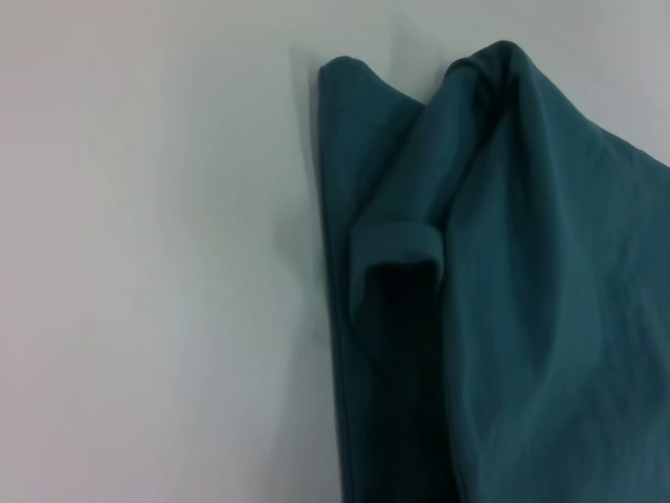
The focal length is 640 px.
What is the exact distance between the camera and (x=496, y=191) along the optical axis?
0.260 meters

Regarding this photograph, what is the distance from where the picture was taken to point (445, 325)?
0.705 feet

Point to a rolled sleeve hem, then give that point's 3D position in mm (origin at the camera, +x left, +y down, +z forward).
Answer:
(397, 246), at (-23, -3, 216)

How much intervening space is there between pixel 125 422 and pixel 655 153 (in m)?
0.408

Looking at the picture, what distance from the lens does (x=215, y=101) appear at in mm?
227

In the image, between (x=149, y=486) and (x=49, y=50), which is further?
(x=49, y=50)

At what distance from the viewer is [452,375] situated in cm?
21.0

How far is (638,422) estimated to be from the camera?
0.295m

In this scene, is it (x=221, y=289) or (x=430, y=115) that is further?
(x=430, y=115)

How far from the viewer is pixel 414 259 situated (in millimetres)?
214

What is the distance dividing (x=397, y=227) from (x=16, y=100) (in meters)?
0.126

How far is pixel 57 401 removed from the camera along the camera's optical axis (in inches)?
6.34

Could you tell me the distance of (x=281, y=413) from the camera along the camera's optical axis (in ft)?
0.647

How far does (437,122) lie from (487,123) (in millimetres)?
40

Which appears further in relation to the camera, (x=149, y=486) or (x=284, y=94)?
(x=284, y=94)

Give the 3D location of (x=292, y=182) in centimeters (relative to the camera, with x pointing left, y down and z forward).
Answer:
(1.3, -2.7, 23.5)

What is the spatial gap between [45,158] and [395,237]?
0.112 metres

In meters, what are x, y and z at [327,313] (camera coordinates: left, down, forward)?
(0.000, 0.020, 0.222)
